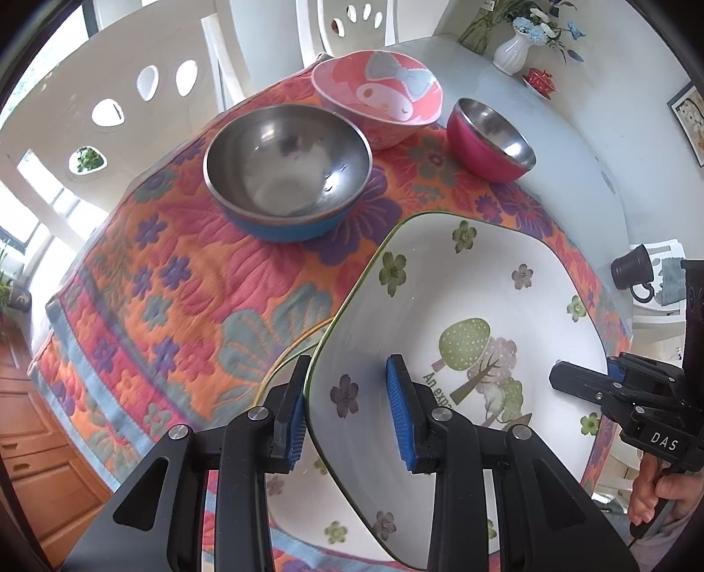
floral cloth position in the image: column 176, row 286
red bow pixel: no red bow in this image
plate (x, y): column 462, row 308
